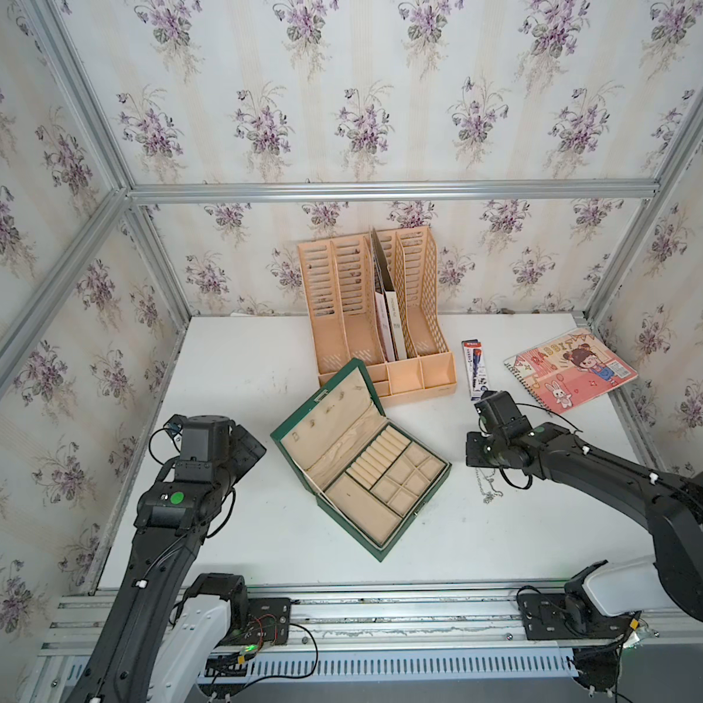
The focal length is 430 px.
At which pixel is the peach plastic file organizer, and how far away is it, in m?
(339, 279), 1.131 m
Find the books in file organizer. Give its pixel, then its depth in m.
(390, 314), 0.902 m
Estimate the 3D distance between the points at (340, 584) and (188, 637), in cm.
30.7
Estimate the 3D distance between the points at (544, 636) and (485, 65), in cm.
103.5
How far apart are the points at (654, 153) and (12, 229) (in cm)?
123.6
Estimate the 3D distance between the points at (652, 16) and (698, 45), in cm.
11.1
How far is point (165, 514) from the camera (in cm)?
50.1
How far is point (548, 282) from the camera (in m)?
1.20
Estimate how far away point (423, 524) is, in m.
0.86
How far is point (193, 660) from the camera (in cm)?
54.2
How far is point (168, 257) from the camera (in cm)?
111.9
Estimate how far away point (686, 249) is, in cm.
93.8
